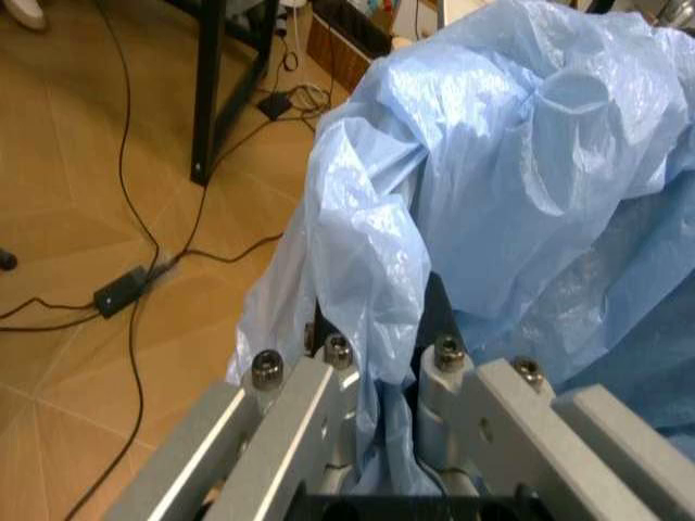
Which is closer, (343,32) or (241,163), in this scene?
(241,163)

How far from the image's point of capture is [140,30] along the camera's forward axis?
1555 mm

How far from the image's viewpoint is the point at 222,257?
3.613ft

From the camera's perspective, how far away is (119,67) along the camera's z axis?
1381 millimetres

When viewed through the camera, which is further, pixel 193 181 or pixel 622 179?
pixel 193 181

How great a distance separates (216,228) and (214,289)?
0.622 feet

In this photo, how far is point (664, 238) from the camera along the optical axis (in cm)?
14.8

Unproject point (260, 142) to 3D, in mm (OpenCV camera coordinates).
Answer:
(-357, -374, 1457)

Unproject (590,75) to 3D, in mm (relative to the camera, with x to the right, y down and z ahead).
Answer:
(78, -45, 112)

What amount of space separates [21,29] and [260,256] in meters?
1.122

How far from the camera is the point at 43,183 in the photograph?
1.007m

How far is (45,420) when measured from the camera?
2.406 ft

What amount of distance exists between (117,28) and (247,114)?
62.7 centimetres

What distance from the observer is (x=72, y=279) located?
2.947ft

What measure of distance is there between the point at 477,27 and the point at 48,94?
1.540 metres

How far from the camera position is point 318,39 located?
1.934m

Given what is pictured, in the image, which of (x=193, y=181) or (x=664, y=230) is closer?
(x=664, y=230)

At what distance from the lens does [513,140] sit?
117mm

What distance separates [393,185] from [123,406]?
2.978 ft

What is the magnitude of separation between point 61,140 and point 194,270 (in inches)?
21.80

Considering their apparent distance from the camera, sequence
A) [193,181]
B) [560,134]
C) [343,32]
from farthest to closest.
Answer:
[343,32]
[193,181]
[560,134]

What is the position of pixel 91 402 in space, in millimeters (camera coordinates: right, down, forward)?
(-571, 235, 780)

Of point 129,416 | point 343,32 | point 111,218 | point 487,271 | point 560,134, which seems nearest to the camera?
point 560,134
